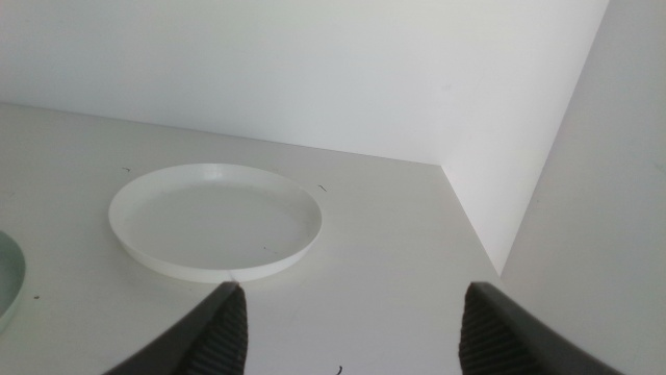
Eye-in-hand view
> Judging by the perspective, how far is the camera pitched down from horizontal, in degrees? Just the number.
26
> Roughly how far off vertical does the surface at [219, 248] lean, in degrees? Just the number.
89
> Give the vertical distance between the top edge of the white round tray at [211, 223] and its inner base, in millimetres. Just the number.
17
